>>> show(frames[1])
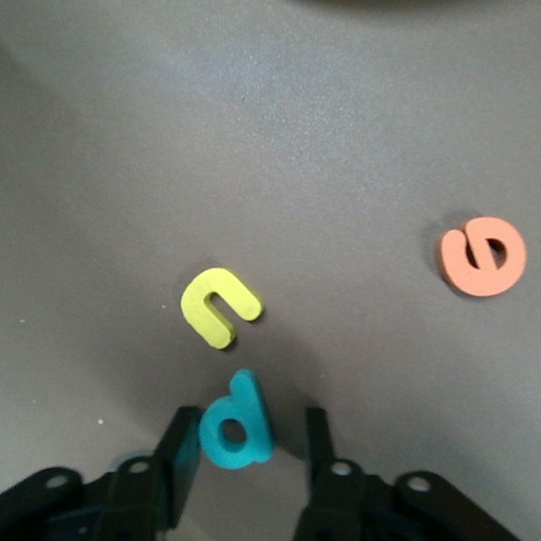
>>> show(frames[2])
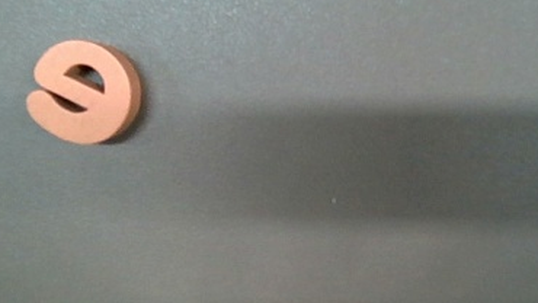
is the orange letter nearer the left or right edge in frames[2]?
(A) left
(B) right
A
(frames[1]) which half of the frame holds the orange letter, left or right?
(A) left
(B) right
B
